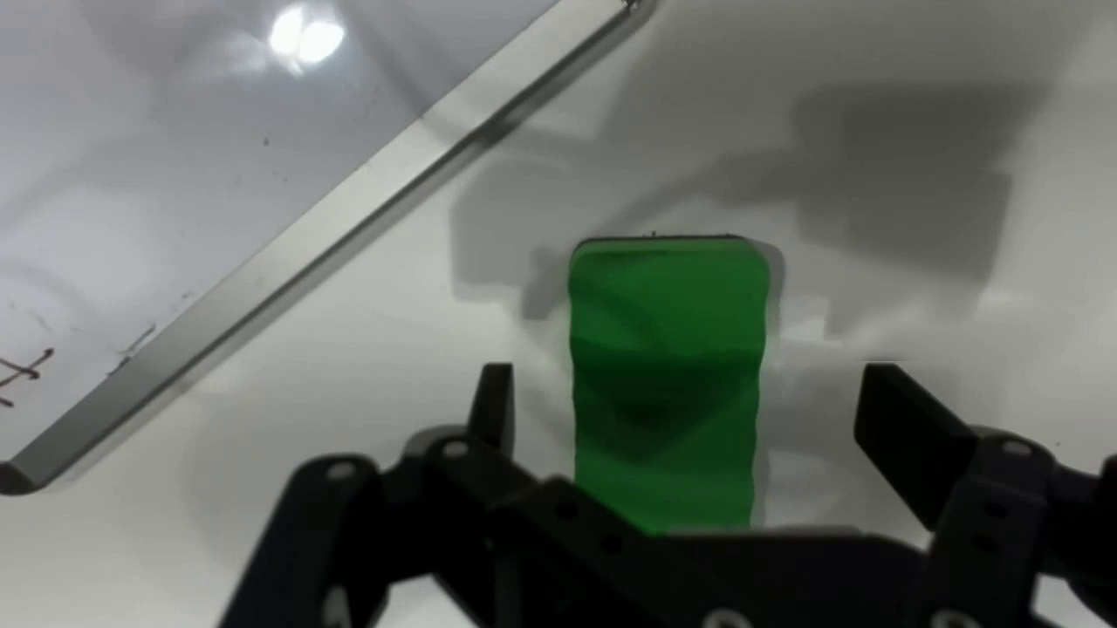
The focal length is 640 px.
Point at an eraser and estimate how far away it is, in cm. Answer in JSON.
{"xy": [668, 305], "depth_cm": 17.5}
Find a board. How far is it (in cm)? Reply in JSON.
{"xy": [174, 192], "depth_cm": 18.8}
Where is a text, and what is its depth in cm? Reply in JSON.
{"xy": [24, 365], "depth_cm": 20.8}
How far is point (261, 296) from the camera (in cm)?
19.6
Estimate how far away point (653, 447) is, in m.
0.186
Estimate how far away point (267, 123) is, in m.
0.181
